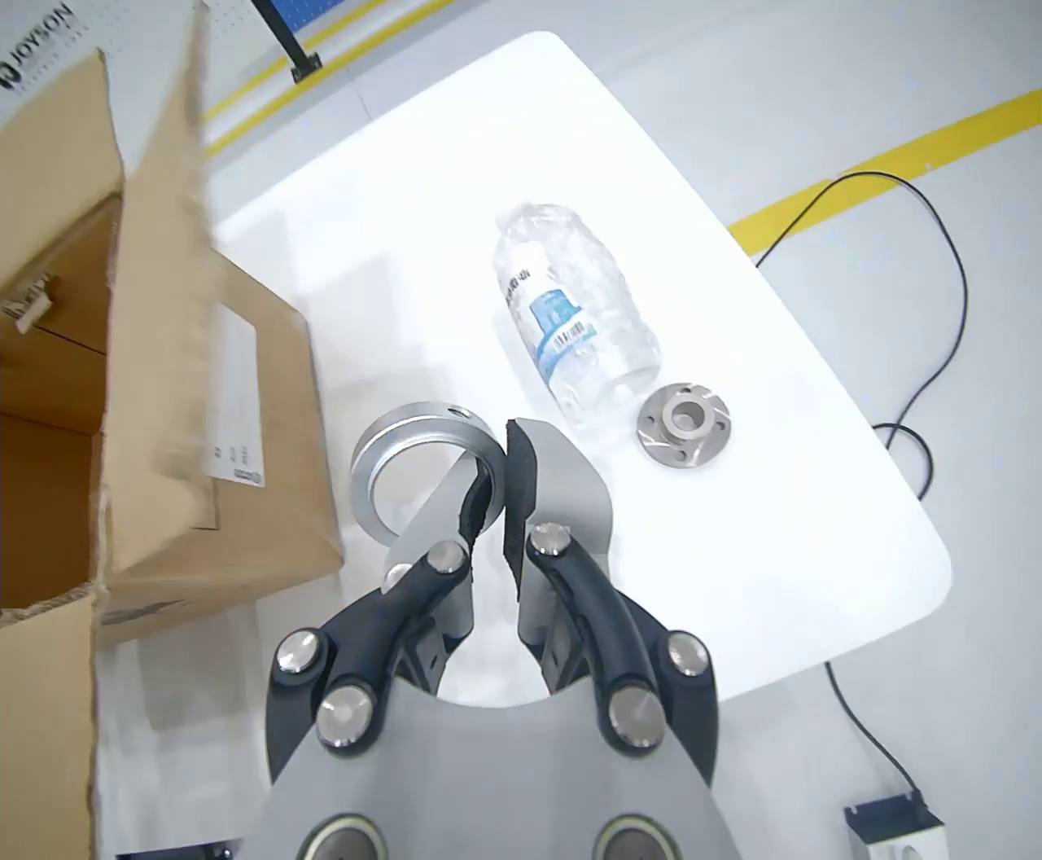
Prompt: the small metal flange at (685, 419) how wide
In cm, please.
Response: About 5.6cm, judging by the image.

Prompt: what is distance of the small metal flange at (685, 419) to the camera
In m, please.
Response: Depth: 0.249m.

